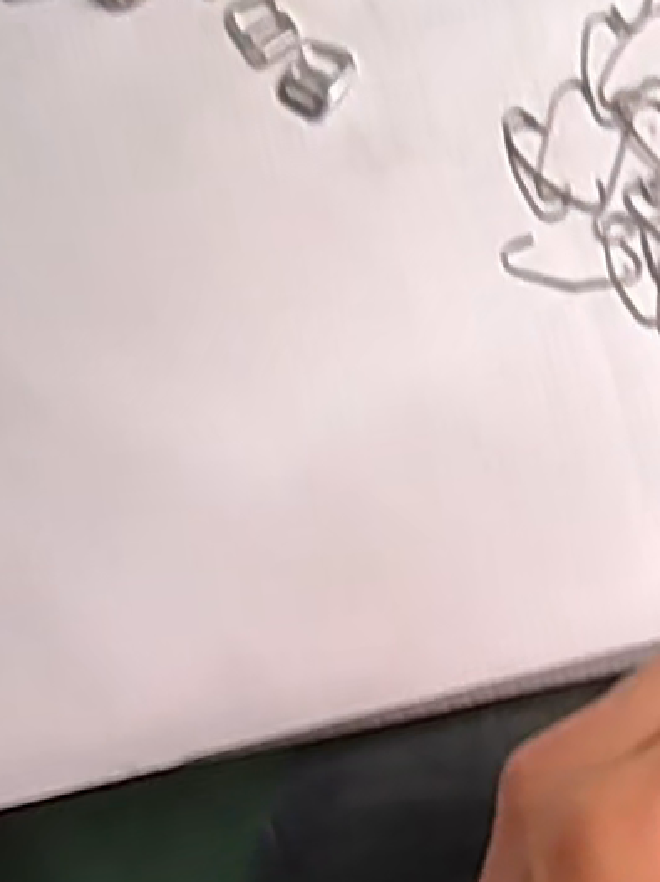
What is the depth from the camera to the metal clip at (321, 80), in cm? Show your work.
Edges: (337, 44), (296, 115)
True span parallel to the image plane ~ 2.6 cm
Span in the image = sqrt((337 - 296)**2 + (115 - 44)**2) = 82 px
Focal length ~ 1180 px
Depth = focal length * true span / span in the image = 1180 * 2.6 / 82 = 37.4 cm
